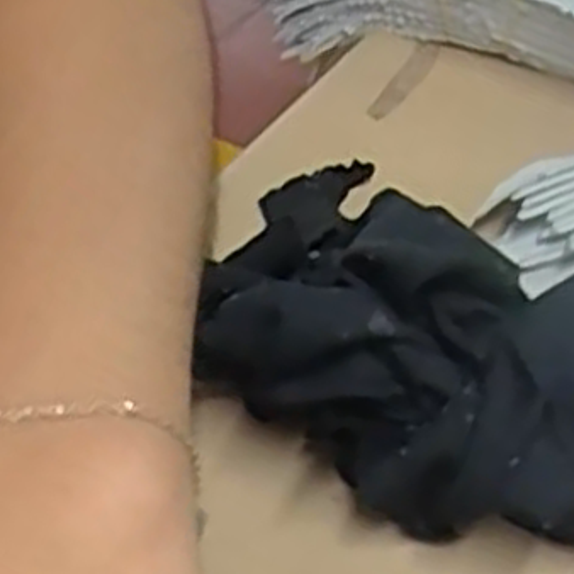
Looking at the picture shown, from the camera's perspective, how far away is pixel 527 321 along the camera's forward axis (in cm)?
27.8

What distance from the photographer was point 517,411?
0.264m

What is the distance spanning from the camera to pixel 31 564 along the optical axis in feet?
0.584

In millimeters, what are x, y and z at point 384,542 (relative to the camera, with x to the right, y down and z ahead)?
(23, 61, 283)

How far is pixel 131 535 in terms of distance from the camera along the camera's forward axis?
7.25 inches

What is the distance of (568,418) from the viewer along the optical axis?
26.4 cm

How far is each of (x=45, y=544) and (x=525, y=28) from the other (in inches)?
11.73

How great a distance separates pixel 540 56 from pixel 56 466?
11.48 inches

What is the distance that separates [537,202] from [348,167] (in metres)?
0.066

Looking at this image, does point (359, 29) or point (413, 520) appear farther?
point (359, 29)

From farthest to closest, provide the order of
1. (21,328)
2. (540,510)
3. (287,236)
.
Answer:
(287,236) → (540,510) → (21,328)

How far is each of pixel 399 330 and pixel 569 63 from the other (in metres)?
0.191

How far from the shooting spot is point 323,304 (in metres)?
0.273

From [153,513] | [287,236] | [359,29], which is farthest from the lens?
[359,29]

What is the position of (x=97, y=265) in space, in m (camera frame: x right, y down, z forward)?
(-0.036, -0.004, 0.233)

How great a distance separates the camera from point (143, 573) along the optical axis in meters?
0.182

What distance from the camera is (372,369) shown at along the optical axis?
0.274 m

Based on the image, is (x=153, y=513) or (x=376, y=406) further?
(x=376, y=406)

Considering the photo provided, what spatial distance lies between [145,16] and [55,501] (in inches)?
5.74

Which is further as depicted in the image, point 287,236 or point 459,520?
point 287,236

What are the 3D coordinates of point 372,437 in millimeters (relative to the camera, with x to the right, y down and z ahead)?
(20, 34, 270)

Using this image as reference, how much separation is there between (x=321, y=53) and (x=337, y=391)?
0.234m

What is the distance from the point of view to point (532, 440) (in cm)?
26.3
